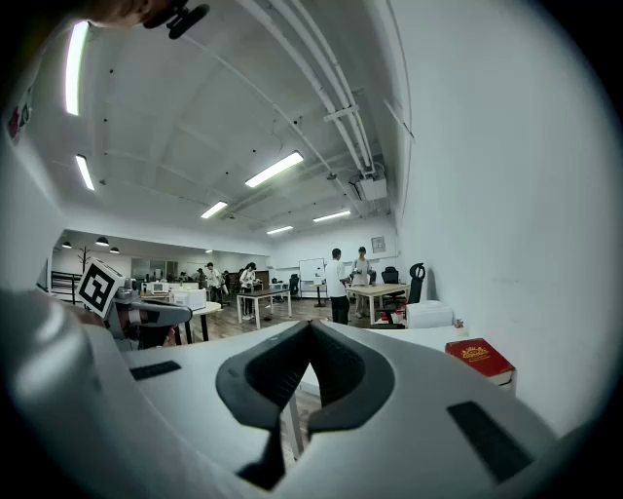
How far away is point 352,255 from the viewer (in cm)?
562.3

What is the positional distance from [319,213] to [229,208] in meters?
3.41

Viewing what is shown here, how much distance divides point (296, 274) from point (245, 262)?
2.44m

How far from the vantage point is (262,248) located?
677.6 cm

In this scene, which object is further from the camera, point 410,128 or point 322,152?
point 322,152

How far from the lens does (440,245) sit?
91.5 centimetres

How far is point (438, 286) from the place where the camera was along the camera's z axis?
3.358ft

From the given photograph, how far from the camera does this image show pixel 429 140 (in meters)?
0.63

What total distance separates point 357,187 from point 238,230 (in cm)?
501.4

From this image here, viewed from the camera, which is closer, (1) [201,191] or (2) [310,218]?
(1) [201,191]

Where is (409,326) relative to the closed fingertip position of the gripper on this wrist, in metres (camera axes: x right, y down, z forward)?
(0.730, 0.518, 0.748)

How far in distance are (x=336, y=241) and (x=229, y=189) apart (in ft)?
14.27

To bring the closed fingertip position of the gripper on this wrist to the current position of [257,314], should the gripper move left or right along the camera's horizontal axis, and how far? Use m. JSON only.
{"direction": "left", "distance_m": 1.141}

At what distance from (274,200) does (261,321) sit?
3692 millimetres

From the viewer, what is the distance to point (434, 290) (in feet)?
3.74

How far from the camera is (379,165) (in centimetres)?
268.4

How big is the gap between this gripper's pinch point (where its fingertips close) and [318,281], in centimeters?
516.7

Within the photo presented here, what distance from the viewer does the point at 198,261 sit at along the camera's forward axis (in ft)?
17.71

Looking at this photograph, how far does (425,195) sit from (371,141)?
2.18 m

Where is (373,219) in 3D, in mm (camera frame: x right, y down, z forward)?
(2510, -1060, 5351)

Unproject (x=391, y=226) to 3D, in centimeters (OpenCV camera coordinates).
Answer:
(309.6, -76.5, 499.6)

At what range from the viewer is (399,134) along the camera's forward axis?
123.9 cm

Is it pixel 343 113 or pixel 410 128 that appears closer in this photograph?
pixel 410 128

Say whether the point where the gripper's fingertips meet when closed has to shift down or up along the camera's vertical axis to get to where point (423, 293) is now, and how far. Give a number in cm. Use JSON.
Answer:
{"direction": "down", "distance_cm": 56.6}

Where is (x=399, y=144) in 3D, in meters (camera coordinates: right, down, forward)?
(1.123, -1.261, 1.420)

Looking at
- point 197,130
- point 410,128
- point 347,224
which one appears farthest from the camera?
point 347,224

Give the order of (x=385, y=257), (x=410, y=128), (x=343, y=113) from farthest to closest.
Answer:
(x=385, y=257) → (x=343, y=113) → (x=410, y=128)
